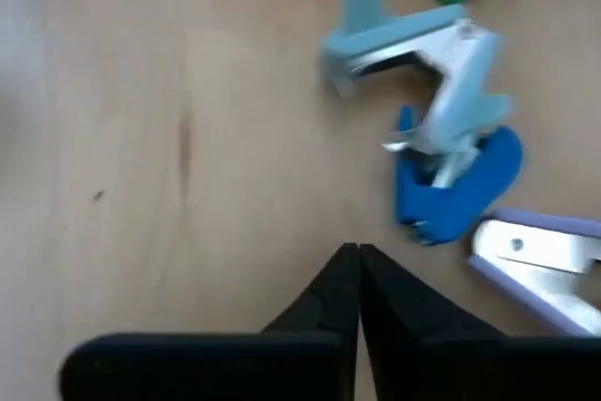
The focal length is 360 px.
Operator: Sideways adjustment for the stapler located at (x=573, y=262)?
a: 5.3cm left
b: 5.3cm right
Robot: b
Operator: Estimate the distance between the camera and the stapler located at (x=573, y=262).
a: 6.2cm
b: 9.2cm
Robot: b
